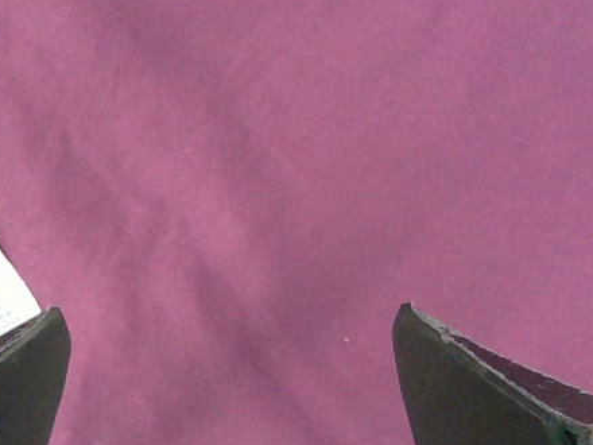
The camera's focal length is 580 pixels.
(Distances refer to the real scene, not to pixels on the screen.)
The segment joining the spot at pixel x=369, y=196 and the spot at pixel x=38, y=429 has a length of 18.5 cm.
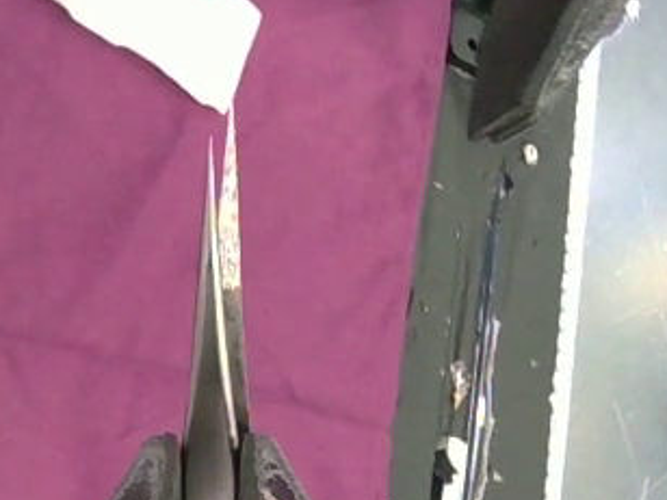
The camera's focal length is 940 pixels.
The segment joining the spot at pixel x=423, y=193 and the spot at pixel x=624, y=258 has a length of 15.2 cm.
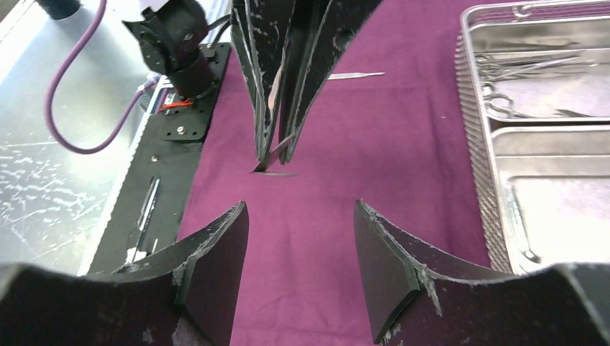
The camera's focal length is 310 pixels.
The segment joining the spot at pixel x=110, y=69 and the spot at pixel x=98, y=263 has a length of 35.7 cm.
